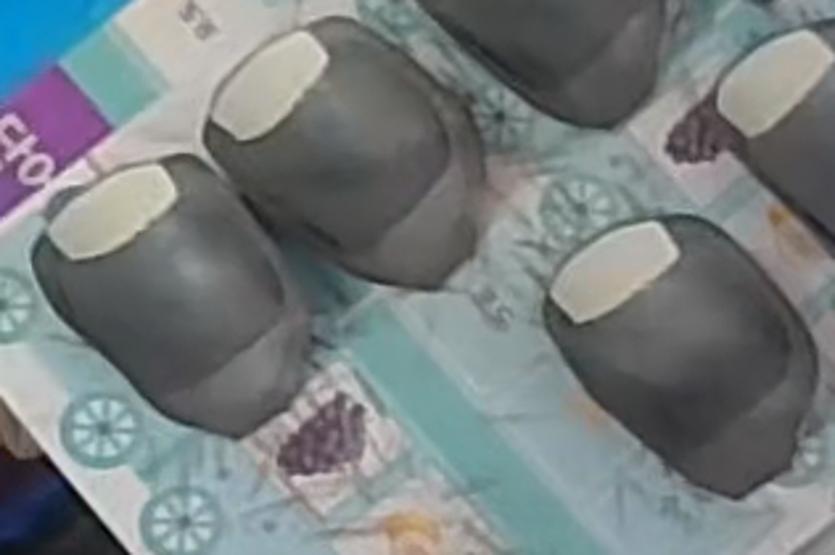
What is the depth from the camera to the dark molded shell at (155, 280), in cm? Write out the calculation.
Opposite edges: (72, 190), (288, 406)
True size parallel to the image plane ≈ 15.1 cm
Size in pixels = √((288 - 72)² + (406 - 190)²) = 305 px
Focal length ≈ 1560 px
Depth = focal length · true size / size in pixels = 1560 · 15.1 / 305 = 77.2 cm
